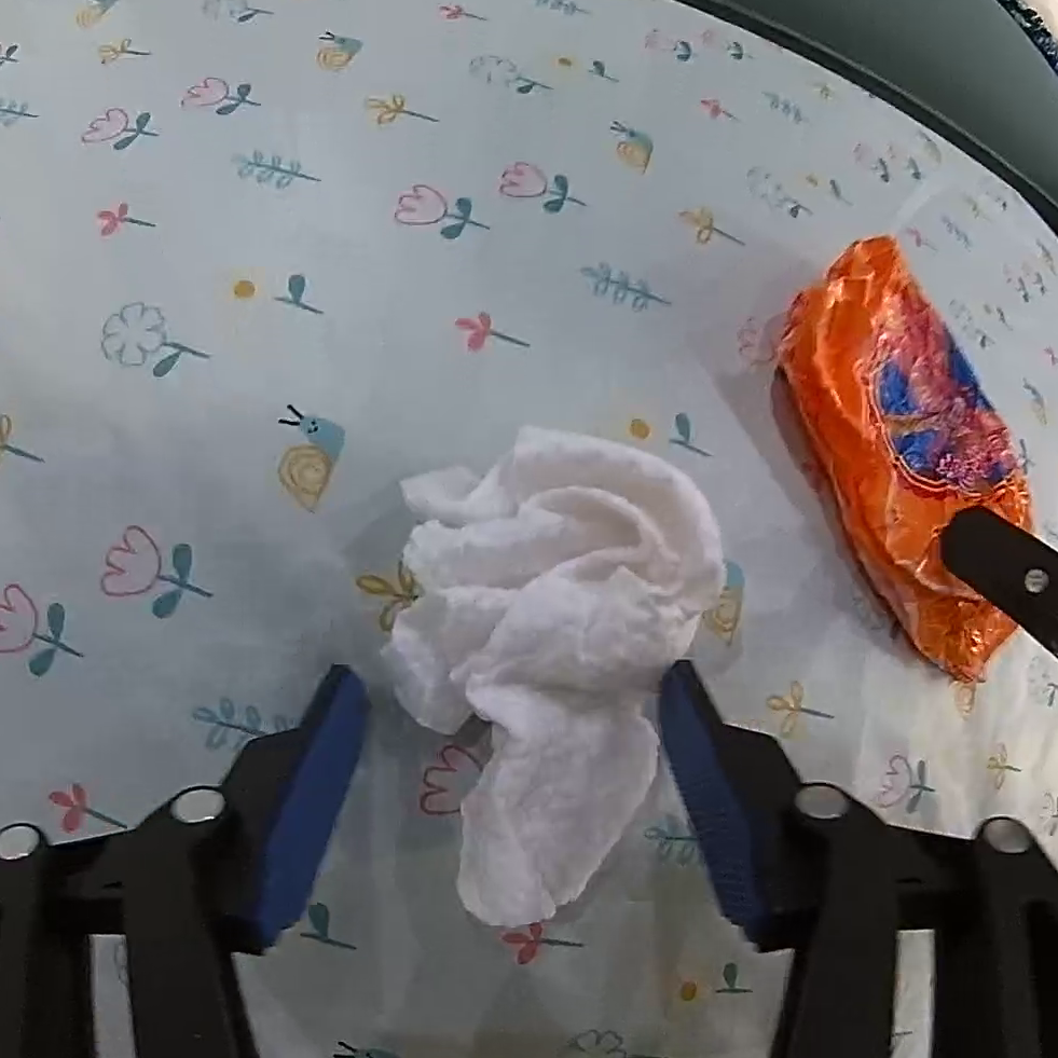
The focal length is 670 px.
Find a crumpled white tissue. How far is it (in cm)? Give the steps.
Position in the image: (557, 584)
Edge pixels: (383, 661), (655, 695)
Apparent size = √((655 - 383)² + (695 - 661)²) = 274 px
Physical size ≈ 4.9 cm
Depth = focal length × physical size / apparent size = 670 × 4.9 / 274 = 12.0 cm
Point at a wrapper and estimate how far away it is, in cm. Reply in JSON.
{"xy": [902, 438], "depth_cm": 17.3}
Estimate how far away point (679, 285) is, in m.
0.170
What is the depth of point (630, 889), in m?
0.125
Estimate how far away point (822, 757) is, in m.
0.144
